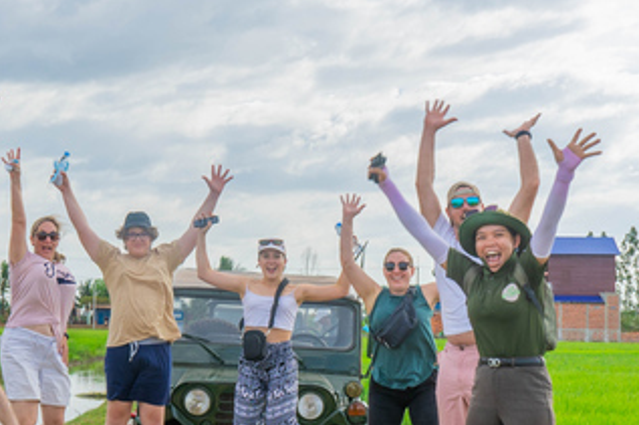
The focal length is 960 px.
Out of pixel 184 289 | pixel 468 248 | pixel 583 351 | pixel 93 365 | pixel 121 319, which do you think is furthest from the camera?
pixel 583 351

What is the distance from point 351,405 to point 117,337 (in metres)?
2.25

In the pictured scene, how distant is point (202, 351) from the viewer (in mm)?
9768

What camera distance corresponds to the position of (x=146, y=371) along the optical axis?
7167 mm

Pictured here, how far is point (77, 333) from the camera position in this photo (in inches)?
2647

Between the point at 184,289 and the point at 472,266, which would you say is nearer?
the point at 472,266

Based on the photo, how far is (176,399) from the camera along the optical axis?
830cm

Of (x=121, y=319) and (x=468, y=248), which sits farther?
(x=121, y=319)

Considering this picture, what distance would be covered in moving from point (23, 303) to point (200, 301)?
3.14 meters

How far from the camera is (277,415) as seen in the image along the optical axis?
285 inches

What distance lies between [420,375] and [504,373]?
1594mm

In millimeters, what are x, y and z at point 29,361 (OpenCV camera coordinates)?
(-2193, 1124, 7009)

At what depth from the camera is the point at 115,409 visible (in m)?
7.43

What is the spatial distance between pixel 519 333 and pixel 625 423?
12802 millimetres

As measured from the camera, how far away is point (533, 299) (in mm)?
4359

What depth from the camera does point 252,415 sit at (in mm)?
7322

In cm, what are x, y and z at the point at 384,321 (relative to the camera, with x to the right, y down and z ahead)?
(39, 67, 595)

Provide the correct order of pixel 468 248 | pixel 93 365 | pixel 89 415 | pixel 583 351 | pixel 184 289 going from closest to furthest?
pixel 468 248 < pixel 184 289 < pixel 89 415 < pixel 93 365 < pixel 583 351

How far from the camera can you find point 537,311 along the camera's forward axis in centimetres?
437

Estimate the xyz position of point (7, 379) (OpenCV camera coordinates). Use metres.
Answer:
(-2.36, 1.26, 6.99)

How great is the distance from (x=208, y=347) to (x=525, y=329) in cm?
579

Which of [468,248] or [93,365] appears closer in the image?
[468,248]

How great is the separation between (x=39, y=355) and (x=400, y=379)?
2.85 meters
